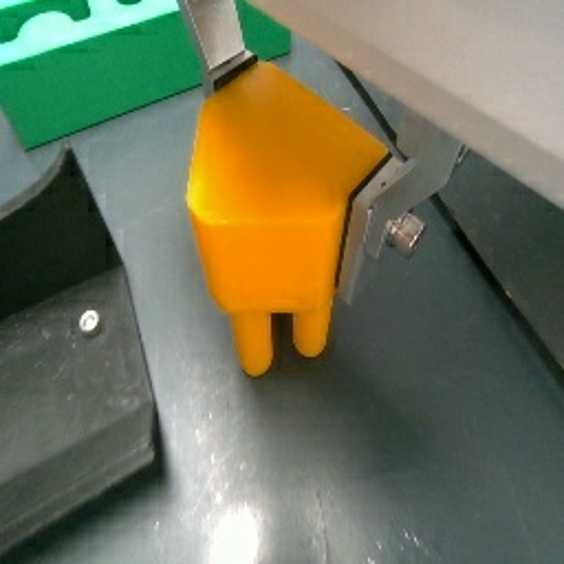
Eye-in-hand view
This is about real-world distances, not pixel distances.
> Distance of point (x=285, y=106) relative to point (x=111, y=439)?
13.4 cm
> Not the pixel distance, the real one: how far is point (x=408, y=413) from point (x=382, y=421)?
1.5 cm
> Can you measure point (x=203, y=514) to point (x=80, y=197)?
13.1 cm
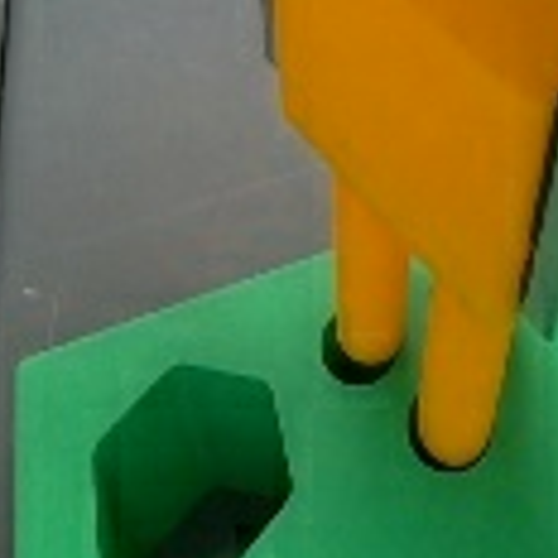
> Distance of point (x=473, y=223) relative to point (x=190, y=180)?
21.0 cm
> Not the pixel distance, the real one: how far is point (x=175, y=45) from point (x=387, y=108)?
26.2 cm
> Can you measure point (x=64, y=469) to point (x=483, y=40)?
13.8 cm
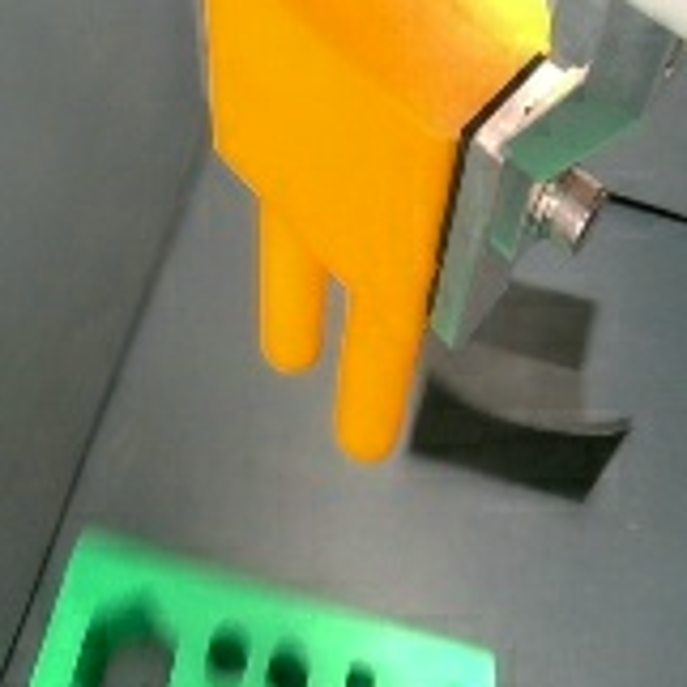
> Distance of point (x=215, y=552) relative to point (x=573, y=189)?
34.9 cm
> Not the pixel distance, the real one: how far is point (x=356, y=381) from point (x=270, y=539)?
26.0 cm
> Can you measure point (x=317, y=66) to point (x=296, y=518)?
33.4 cm
